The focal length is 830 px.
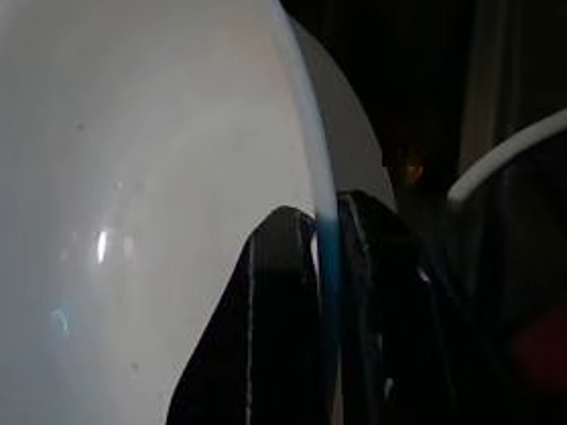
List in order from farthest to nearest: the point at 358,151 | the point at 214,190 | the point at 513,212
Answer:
the point at 513,212 → the point at 214,190 → the point at 358,151

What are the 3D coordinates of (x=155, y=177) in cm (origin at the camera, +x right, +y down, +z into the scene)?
(-2.9, -0.8, 18.5)

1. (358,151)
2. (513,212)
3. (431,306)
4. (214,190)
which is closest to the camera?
(431,306)

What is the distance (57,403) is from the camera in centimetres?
19.5

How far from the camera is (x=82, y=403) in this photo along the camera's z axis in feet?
0.635

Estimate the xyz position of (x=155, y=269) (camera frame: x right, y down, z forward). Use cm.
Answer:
(-2.9, 1.2, 18.6)

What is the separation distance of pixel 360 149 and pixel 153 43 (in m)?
0.074

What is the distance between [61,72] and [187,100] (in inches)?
1.31

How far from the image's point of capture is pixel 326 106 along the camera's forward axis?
107 millimetres

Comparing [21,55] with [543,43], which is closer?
[21,55]

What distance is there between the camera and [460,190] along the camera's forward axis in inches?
17.83

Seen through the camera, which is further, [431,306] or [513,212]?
[513,212]

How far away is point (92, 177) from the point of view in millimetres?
195

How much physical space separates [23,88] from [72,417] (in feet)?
0.252

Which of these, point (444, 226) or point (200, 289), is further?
point (444, 226)

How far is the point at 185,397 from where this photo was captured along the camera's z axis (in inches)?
2.98

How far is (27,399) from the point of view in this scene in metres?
0.196

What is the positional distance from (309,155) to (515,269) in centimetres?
36.8

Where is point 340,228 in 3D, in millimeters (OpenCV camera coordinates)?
(6, 2, 96)

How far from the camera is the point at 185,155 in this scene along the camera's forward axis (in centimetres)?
17.8

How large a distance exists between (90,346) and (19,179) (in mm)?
43

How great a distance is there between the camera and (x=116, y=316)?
0.634ft
